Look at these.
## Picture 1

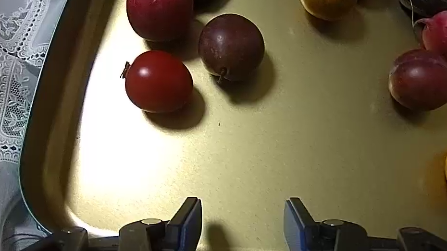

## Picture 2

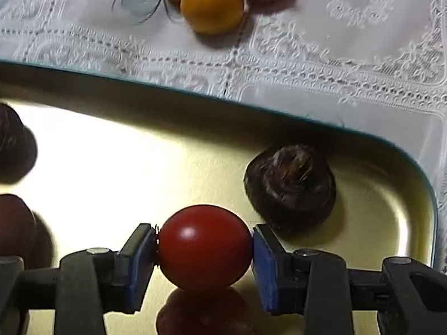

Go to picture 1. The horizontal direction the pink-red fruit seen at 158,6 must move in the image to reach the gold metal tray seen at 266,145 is right.
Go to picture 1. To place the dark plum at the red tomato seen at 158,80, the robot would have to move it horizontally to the left in the image.
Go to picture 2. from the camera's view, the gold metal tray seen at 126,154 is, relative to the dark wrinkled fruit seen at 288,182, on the left.
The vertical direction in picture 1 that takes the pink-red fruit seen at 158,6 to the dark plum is down.
